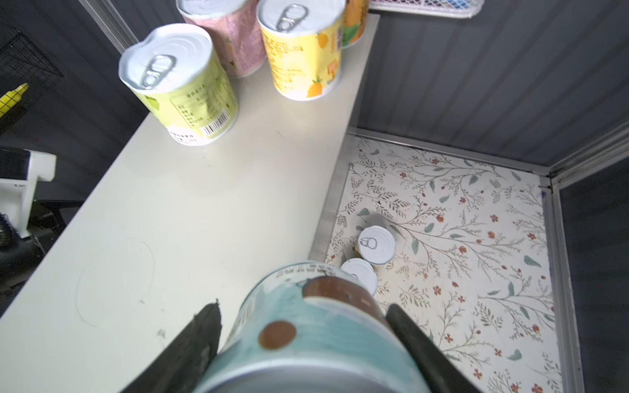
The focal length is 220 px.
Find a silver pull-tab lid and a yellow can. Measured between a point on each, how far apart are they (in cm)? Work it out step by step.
Silver pull-tab lid: pixel (160, 66), depth ≈ 17.3 cm
Yellow can: pixel (302, 25), depth ≈ 17.6 cm
Offset across the image ≈ 11.6 cm
Depth offset = 17.6 - 17.3 = 0.3 cm
Distance = √(offset across the image² + depth offset²) = √(11.6² + 0.3²) = 11.6 cm
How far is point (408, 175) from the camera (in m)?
0.565
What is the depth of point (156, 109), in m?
0.178
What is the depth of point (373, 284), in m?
0.418
